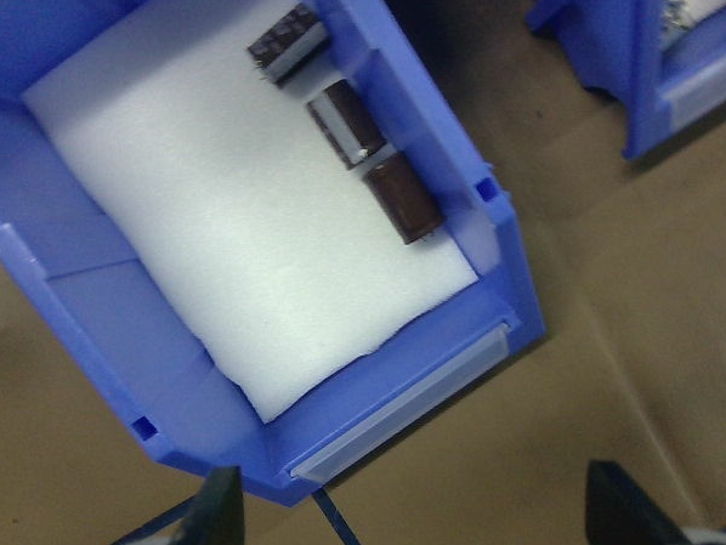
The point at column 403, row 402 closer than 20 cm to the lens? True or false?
False.
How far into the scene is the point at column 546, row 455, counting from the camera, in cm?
About 41.1 cm from the camera.
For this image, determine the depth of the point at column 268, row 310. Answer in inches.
14.5 in.
